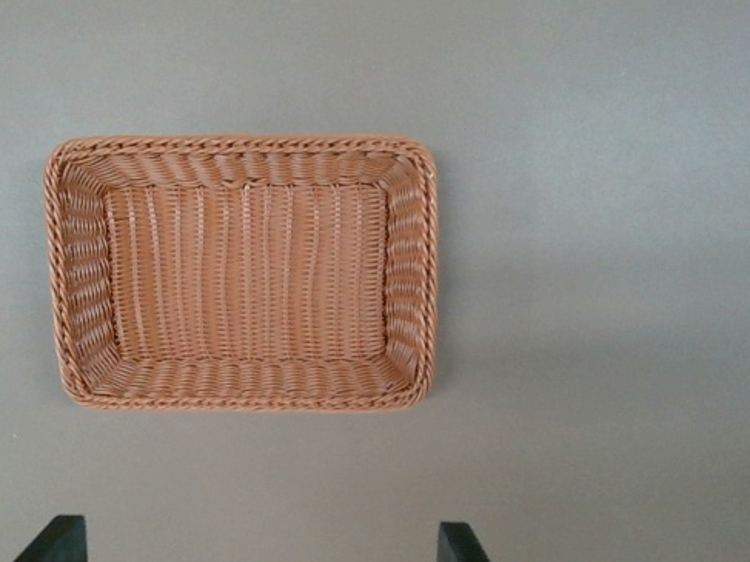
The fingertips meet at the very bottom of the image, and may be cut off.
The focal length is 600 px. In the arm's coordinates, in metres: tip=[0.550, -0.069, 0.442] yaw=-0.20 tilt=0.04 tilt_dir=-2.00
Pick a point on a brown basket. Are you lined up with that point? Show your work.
Brown basket: at (236, 271)
Spot straight below the gripper: (294, 333)
Error right in the picture ≈ -0.057 m
Error up in the picture ≈ 0.063 m
Picture right, in the arm's axes = (cos(yaw), sin(yaw)) = (cos(-0.20), sin(-0.20)) = (0.980, -0.199)
Picture up, in the arm's axes = (-sin(yaw), cos(yaw)) = (0.199, 0.980)
Move = error right × picture right + error up × picture up = -0.057 × (0.980, -0.199) + 0.063 × (0.199, 0.980) = (-0.043, 0.073) m
New position = tip + move = (0.550, -0.069) + (-0.043, 0.073) = (0.507, 0.004) m
Distance to move = √((-0.043)² + 0.073²) = 0.085 m
Lined up (within 0.02 m)? 0.085 ≥ 0.02, so no
